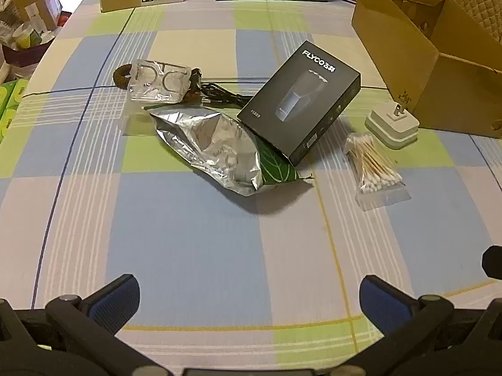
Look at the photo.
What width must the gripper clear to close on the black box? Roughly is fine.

Approximately 9 cm.

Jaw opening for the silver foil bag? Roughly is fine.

Approximately 6 cm.

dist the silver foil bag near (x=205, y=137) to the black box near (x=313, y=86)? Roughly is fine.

Approximately 13 cm.

